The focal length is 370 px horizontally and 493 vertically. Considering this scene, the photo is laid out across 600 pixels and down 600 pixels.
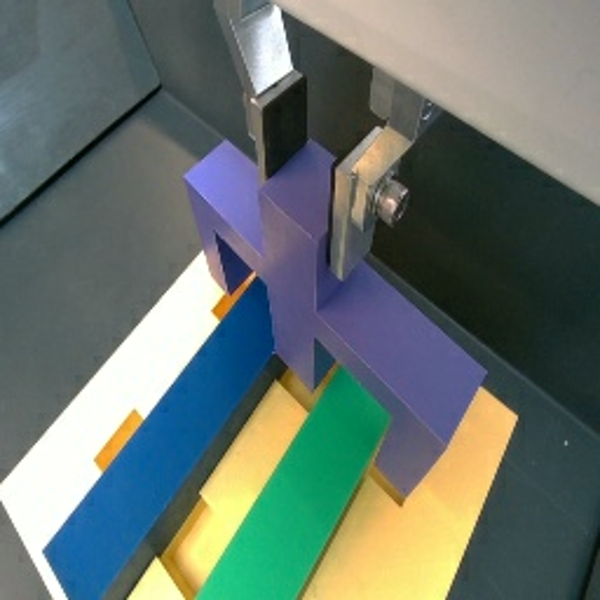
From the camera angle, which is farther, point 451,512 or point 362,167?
point 451,512

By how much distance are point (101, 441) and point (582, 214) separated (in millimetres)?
309

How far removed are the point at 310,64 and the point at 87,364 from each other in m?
0.26

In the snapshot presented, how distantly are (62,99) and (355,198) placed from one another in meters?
0.42

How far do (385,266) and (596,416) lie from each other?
0.18m

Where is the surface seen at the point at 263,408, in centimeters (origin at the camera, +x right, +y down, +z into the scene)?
(-1.9, 5.2, 23.2)

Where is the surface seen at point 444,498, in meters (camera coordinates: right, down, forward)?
(0.087, 0.086, 0.209)

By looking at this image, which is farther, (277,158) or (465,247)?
(465,247)

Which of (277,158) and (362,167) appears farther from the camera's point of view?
(277,158)

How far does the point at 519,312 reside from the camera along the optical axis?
0.27 m

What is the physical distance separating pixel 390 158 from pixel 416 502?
0.518ft

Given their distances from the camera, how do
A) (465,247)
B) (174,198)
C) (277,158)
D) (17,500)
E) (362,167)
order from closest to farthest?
(362,167) → (277,158) → (17,500) → (465,247) → (174,198)

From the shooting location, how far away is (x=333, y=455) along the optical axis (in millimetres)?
194

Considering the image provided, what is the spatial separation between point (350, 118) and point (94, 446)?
9.97 inches

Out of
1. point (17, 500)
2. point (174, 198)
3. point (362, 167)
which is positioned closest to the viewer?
point (362, 167)

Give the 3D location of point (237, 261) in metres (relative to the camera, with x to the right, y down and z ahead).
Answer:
(-0.035, -0.018, 0.233)

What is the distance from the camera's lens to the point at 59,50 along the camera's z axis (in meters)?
0.40

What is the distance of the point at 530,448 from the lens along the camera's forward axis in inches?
10.54

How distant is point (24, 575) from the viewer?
0.25 meters

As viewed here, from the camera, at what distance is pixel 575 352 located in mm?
255

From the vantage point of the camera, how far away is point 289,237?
5.86 inches

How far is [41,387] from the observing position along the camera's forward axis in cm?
30.5

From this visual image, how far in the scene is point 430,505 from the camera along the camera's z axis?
0.683 feet
